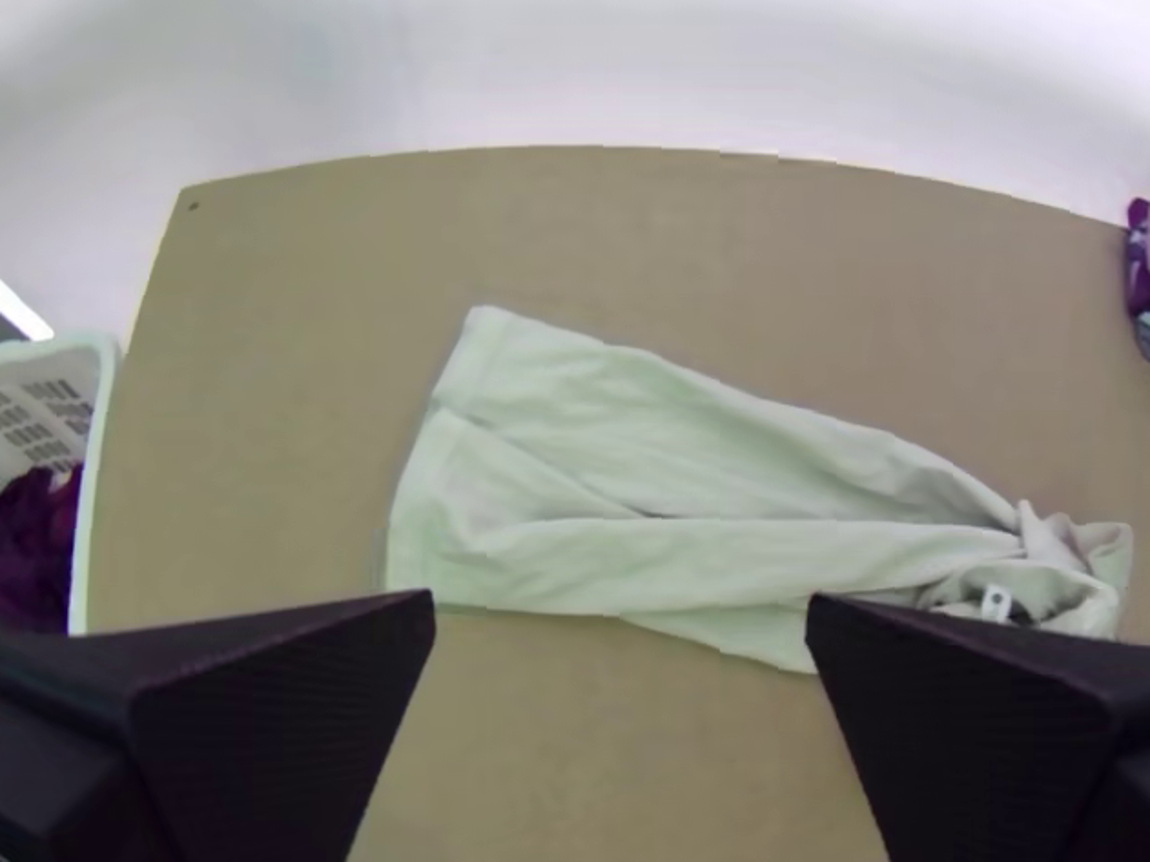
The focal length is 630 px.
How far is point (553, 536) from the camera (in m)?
0.33
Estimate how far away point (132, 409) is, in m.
0.35
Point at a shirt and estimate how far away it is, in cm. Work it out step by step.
Position in the image: (662, 472)
Edges: (729, 653), (800, 408)
Apparent size = √((800 − 729)² + (653 − 408)²) = 255 px
Actual size ≈ 15.3 cm
Distance = focal length × actual size / apparent size = 630 × 15.3 / 255 = 37.8 cm
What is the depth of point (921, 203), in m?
0.47
